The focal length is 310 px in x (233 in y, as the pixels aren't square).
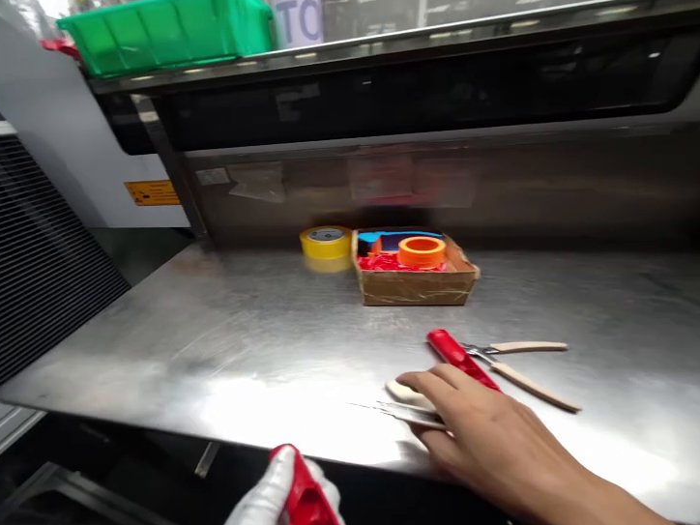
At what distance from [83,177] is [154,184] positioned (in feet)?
0.87

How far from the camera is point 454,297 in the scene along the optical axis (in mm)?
473

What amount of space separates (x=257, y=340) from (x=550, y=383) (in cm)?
33.9

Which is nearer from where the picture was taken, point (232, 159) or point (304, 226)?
point (232, 159)

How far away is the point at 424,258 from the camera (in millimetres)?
572

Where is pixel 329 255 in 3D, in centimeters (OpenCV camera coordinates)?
(-4.3, -1.9, 64.1)

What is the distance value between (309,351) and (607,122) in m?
0.75

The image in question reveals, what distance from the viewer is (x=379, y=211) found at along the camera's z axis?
67.3cm

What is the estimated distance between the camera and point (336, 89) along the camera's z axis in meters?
0.78

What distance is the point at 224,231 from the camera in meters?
0.71

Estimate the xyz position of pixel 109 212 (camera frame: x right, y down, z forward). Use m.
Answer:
(-0.662, -0.188, 0.760)

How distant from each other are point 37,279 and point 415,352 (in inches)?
30.30

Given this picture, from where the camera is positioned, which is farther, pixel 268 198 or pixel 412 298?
pixel 268 198

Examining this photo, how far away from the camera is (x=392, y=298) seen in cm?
47.3

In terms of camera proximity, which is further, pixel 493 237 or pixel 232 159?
pixel 493 237

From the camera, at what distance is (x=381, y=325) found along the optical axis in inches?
17.41

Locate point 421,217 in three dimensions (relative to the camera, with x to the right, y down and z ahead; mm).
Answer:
(143, -123, 678)

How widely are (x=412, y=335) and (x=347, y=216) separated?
1.272 feet

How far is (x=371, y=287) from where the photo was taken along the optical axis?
0.46 metres

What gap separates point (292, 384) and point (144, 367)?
20.3cm

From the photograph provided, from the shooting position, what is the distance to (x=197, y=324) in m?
0.44
